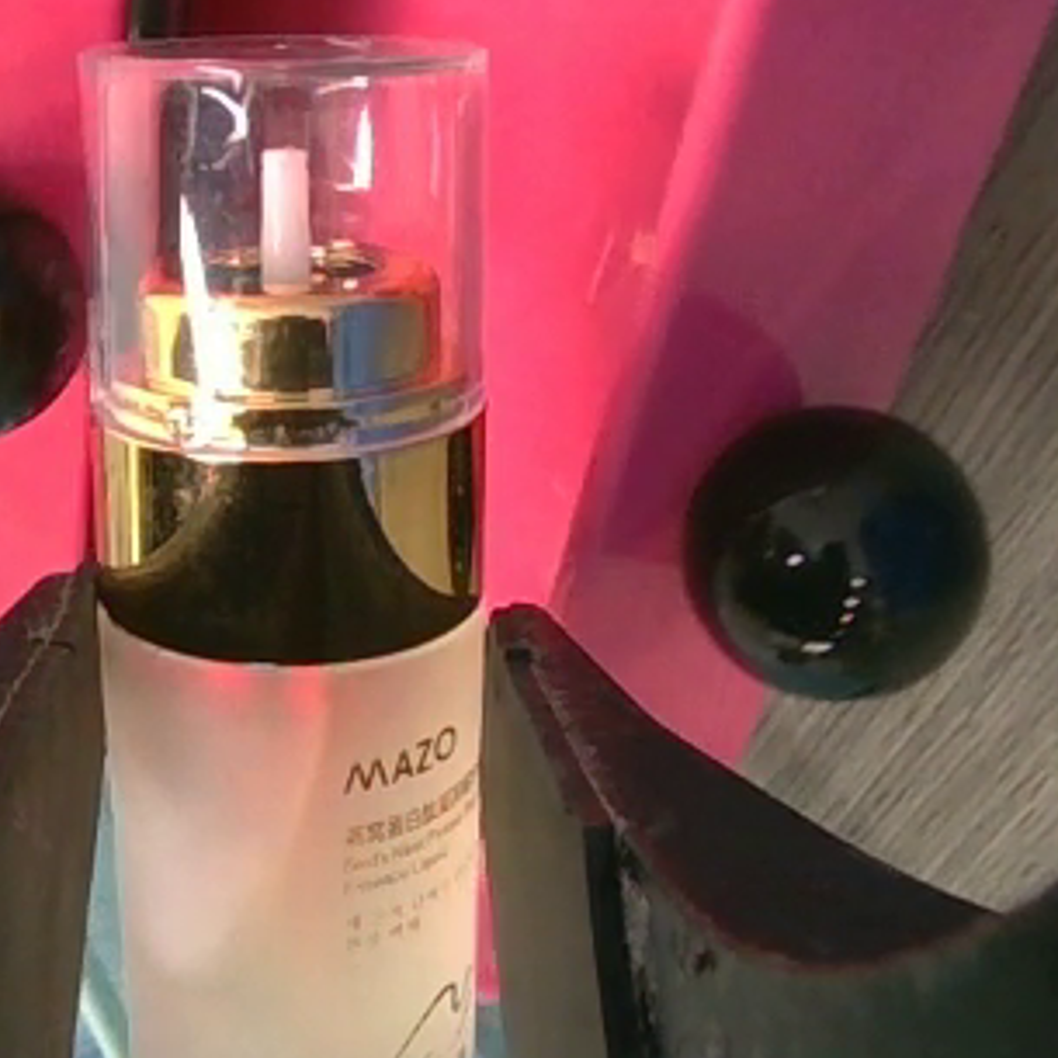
1. Can I get the width of the black knob @ (834,515)? In millimeters, please.
28 mm
2. Quick one: the black knob @ (834,515) or the frosted pink bottle @ (282,143), which is farther out from the camera?
the black knob
